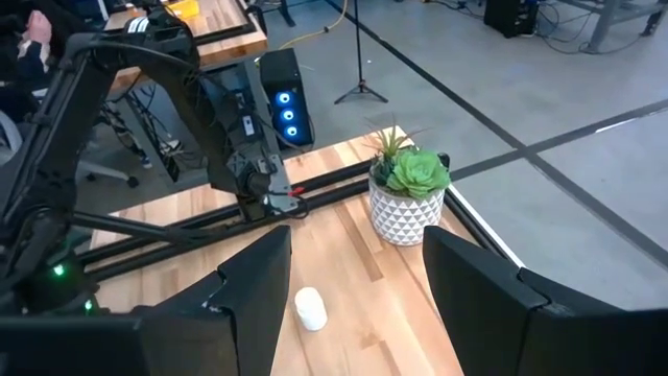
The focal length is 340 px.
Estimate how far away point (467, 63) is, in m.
2.94
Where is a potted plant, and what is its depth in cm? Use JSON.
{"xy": [409, 179], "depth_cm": 54.5}
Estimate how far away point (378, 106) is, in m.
2.62
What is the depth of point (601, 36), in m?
2.71
